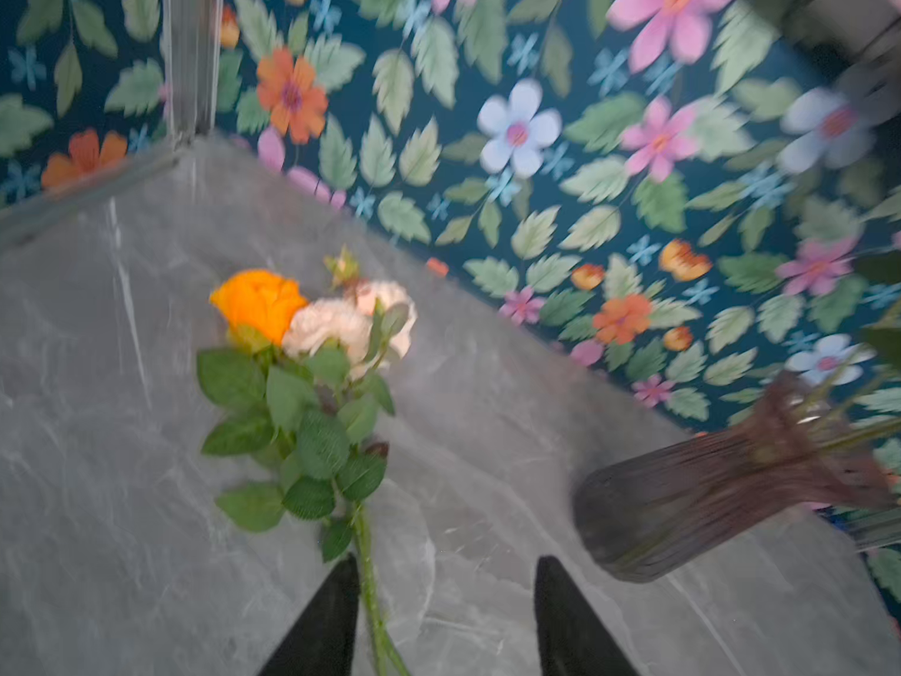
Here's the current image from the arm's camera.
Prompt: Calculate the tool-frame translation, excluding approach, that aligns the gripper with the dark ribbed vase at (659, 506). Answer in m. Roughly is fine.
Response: In the tool frame, pointing the fingers straight at the dark ribbed vase at (659, 506) calls for a shift of 0.18 metres right and 0.18 metres down.

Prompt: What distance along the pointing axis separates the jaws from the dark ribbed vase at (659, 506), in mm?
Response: Around 187 millimetres forward.

